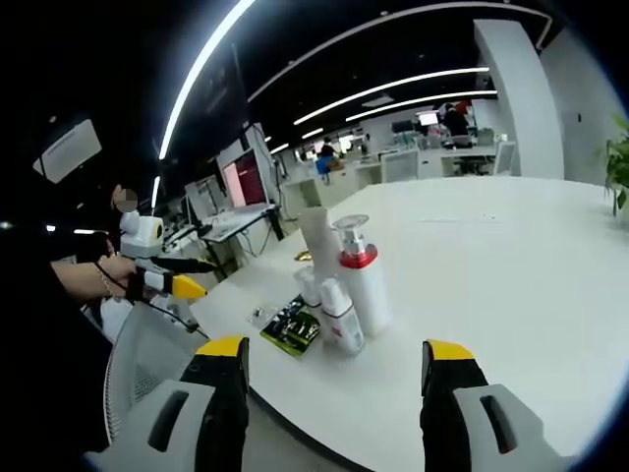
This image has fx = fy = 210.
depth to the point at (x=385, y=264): 0.429 meters
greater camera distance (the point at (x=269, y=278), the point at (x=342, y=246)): the point at (x=269, y=278)
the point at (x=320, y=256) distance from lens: 0.257 meters
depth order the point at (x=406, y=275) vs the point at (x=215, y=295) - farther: the point at (x=215, y=295)
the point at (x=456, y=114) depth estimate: 3.326 meters
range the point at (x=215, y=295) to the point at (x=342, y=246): 0.471 meters
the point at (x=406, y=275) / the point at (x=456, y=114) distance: 5.067 meters
